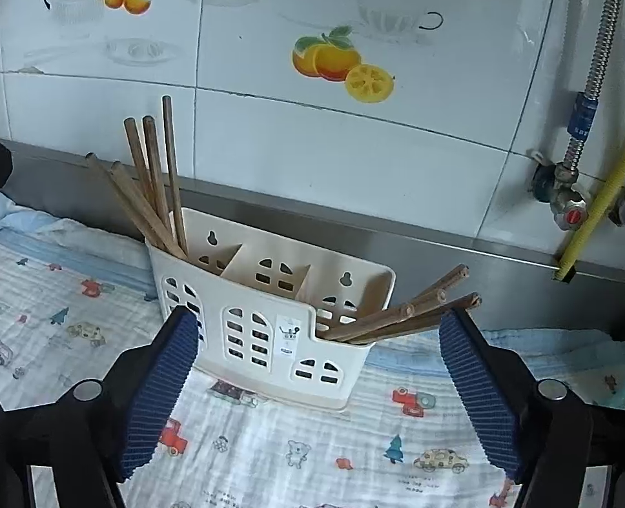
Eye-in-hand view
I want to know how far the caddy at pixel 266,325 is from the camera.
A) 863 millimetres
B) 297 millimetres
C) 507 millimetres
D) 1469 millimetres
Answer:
B) 297 millimetres
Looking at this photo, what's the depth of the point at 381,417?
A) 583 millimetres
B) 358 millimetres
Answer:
B) 358 millimetres
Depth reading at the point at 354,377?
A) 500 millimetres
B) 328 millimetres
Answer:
B) 328 millimetres
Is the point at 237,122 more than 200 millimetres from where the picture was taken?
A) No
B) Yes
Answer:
B) Yes
